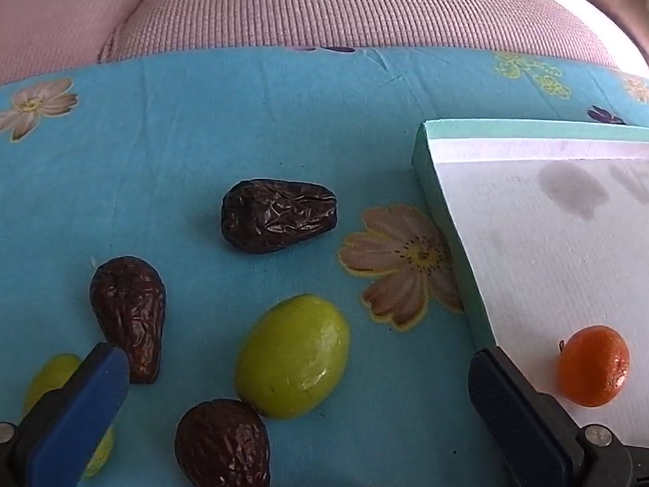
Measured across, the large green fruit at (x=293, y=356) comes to 3.7 centimetres.
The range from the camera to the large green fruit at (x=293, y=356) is 13.8 centimetres.
